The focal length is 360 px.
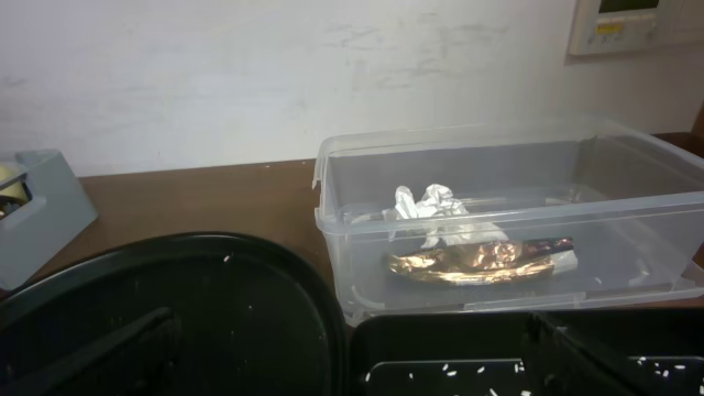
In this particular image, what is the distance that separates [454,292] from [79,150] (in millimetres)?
675

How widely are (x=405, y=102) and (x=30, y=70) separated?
59.9 cm

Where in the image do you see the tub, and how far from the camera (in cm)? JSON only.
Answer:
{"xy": [483, 165], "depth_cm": 42.3}

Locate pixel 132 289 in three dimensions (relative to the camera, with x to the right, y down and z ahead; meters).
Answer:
(-0.224, 0.096, 0.366)

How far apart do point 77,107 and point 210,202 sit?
11.89 inches

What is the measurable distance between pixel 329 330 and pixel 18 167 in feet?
1.582

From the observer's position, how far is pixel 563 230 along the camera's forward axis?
0.869ft

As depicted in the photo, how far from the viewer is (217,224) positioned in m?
0.469

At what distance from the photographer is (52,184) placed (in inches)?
17.60

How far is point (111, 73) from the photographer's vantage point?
0.561 metres

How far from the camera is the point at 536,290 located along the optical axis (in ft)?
1.005

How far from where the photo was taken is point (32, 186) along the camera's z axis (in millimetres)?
423

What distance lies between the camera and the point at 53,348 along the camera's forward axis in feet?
1.018

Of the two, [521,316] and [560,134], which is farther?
[560,134]

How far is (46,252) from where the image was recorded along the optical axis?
0.426 metres

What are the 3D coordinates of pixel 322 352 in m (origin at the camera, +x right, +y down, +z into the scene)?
(-0.021, 0.124, 0.284)

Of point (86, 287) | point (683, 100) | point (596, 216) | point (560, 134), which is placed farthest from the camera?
point (683, 100)

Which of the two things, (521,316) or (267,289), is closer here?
(521,316)
